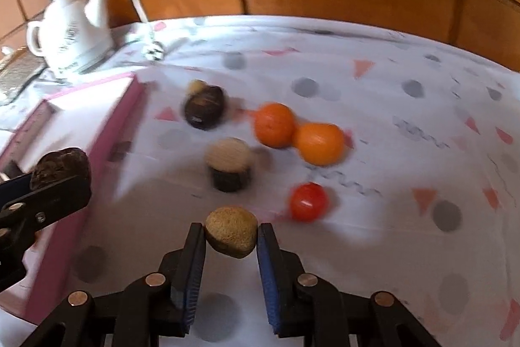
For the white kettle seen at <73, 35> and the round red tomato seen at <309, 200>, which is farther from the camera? The white kettle is farther.
